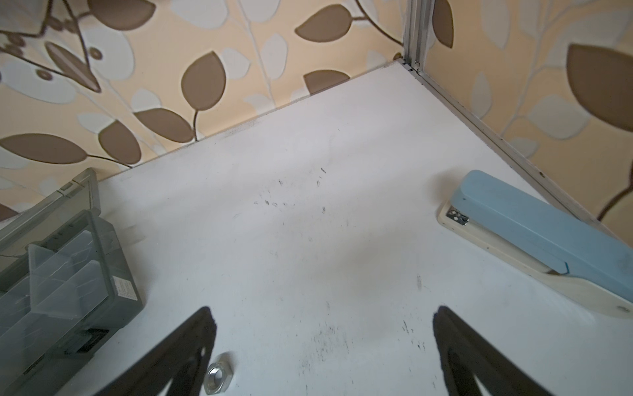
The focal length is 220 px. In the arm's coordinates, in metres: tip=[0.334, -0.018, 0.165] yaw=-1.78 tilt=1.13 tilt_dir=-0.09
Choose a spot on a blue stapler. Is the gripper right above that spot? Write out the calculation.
Blue stapler: at (548, 240)
Spot straight below the gripper: (360, 352)
Error right in the picture ≈ 0.168 m
Error up in the picture ≈ 0.067 m
Picture right, in the arm's axes = (cos(yaw), sin(yaw)) = (cos(-1.78), sin(-1.78)) = (-0.208, -0.978)
Picture up, in the arm's axes = (-sin(yaw), cos(yaw)) = (0.978, -0.208)
Move = error right × picture right + error up × picture up = 0.168 × (-0.208, -0.978) + 0.067 × (0.978, -0.208) = (0.031, -0.178) m
New position = tip + move = (0.334, -0.018) + (0.031, -0.178) = (0.365, -0.196) m
Length of the move = √(0.031² + (-0.178)²) = 0.181 m
Lined up (within 0.02 m)? 0.181 ≥ 0.02, so no
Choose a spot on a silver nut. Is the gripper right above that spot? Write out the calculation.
Silver nut: at (218, 377)
Spot straight below the gripper: (360, 352)
Error right in the picture ≈ -0.148 m
Error up in the picture ≈ -0.020 m
Picture right, in the arm's axes = (cos(yaw), sin(yaw)) = (cos(-1.78), sin(-1.78)) = (-0.208, -0.978)
Picture up, in the arm's axes = (-sin(yaw), cos(yaw)) = (0.978, -0.208)
Move = error right × picture right + error up × picture up = -0.148 × (-0.208, -0.978) + (-0.020) × (0.978, -0.208) = (0.011, 0.149) m
New position = tip + move = (0.334, -0.018) + (0.011, 0.149) = (0.345, 0.131) m
Length of the move = √(0.011² + 0.149²) = 0.149 m
Lined up (within 0.02 m)? 0.149 ≥ 0.02, so no
